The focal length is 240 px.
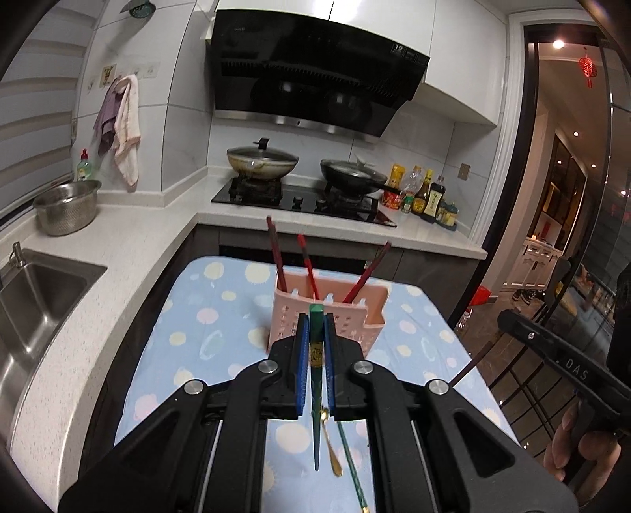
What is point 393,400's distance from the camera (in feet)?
0.19

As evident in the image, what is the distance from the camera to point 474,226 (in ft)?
3.62

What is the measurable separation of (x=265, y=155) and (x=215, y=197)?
0.26 m

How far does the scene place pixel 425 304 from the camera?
2.106ft

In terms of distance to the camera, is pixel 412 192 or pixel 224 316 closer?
pixel 224 316

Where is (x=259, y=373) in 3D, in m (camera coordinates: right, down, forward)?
(-0.018, 0.038, 0.071)

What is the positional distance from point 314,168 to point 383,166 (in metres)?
0.42

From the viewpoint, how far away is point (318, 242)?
34.33 inches

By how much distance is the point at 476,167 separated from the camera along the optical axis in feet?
3.57

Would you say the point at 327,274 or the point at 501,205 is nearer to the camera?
the point at 327,274

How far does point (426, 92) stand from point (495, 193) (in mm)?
610

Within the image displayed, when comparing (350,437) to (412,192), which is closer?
(350,437)

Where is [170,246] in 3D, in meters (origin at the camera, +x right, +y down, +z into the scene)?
(-0.364, -0.026, 0.533)

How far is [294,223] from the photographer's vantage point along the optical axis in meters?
0.81

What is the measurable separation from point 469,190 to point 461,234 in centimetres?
26.1

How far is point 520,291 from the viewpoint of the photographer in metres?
2.48

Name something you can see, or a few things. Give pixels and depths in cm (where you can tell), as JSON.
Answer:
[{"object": "gold spoon", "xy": [333, 456], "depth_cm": 25.1}, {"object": "pink perforated utensil holder", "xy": [350, 323], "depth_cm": 35.7}, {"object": "steel bowl", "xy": [67, 205]}, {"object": "sink", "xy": [36, 292]}, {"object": "green chopstick", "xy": [316, 355]}]

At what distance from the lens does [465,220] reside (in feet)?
3.90
